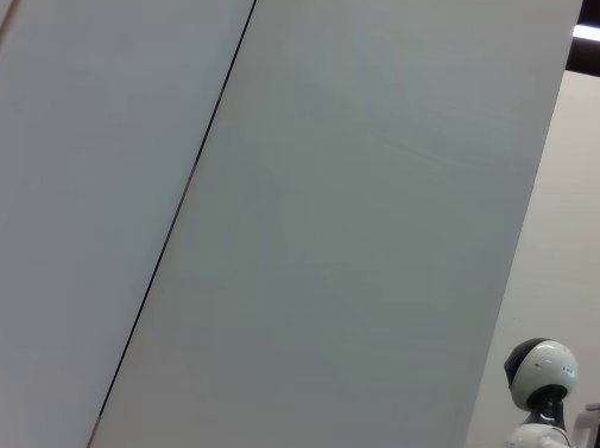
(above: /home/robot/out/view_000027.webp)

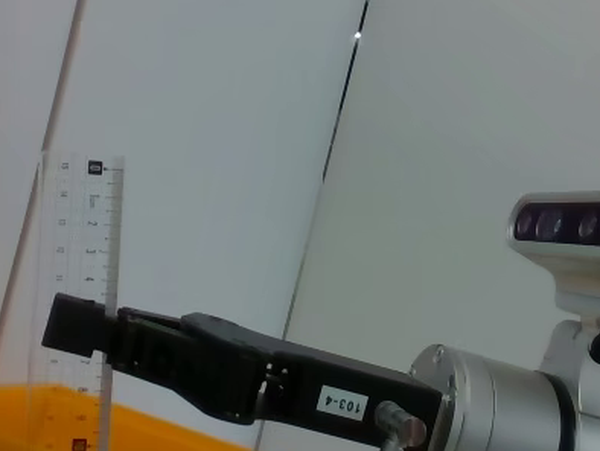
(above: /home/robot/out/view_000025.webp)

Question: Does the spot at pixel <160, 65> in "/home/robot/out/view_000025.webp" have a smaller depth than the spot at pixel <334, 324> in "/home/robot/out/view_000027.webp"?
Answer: yes

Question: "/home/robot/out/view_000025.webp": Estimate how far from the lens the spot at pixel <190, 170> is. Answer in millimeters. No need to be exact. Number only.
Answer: 688

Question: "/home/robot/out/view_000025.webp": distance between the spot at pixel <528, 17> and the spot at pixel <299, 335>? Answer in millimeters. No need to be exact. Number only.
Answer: 365

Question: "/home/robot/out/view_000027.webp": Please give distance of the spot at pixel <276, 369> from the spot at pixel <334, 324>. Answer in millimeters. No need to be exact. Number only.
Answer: 84

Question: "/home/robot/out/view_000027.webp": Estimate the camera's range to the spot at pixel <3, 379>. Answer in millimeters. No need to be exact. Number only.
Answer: 605

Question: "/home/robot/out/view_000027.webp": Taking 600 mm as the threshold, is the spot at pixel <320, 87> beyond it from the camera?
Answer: yes

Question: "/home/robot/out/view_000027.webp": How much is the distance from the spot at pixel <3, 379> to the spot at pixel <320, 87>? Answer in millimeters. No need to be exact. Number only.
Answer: 482

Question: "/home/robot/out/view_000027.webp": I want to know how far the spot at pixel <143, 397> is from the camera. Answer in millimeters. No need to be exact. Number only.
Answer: 824

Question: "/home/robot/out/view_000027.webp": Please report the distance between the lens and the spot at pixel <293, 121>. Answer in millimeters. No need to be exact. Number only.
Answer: 865

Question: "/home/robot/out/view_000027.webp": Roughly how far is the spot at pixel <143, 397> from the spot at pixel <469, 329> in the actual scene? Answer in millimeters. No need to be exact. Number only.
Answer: 377

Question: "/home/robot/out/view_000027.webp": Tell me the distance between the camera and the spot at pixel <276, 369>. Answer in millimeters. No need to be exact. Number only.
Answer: 818

